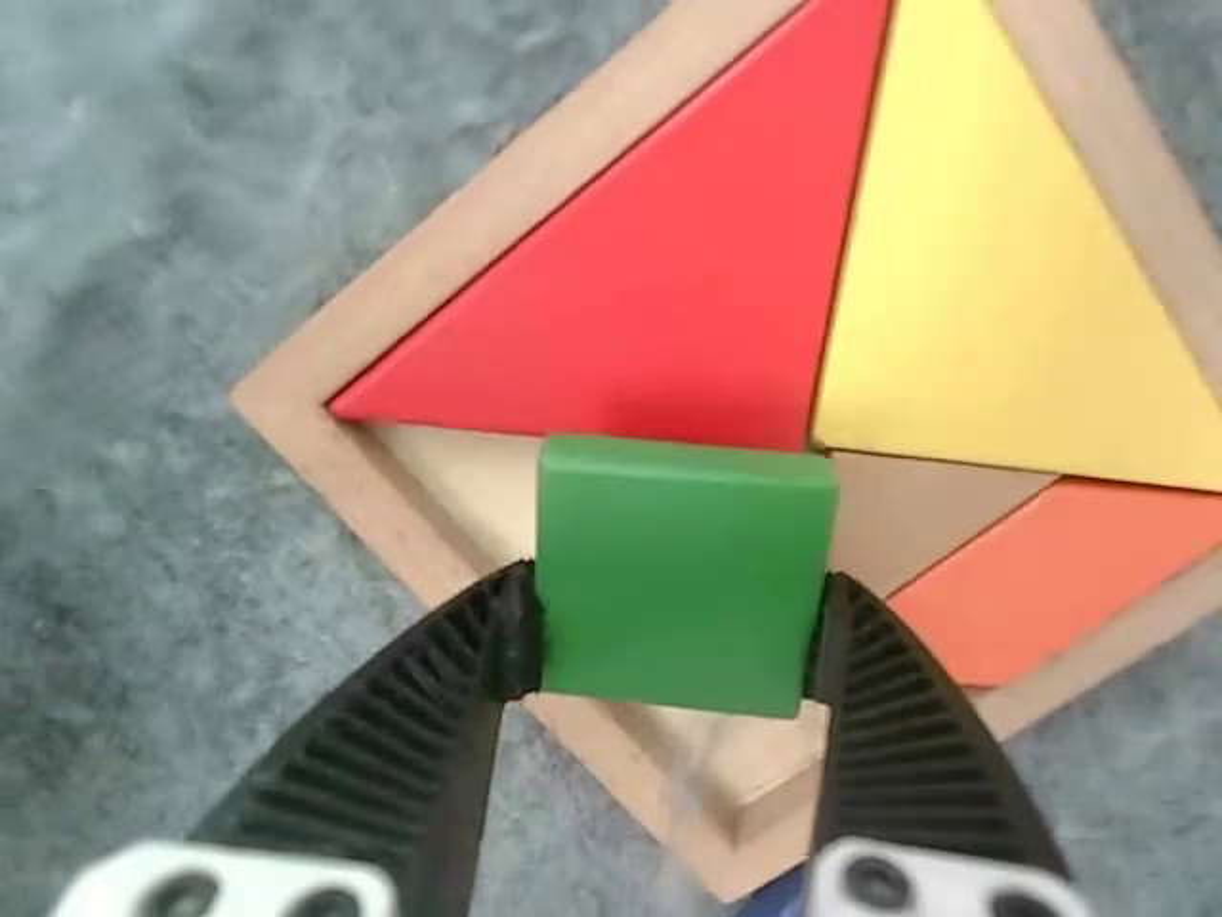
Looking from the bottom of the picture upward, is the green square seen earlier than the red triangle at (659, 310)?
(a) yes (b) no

(a)

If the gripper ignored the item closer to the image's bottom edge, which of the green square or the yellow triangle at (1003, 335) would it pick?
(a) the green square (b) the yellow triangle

(b)

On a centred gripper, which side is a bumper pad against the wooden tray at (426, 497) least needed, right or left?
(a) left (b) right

(b)

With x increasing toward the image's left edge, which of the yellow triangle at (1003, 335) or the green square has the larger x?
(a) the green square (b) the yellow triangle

(a)

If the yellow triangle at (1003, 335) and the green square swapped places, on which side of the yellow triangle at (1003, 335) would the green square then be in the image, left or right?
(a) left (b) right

(b)

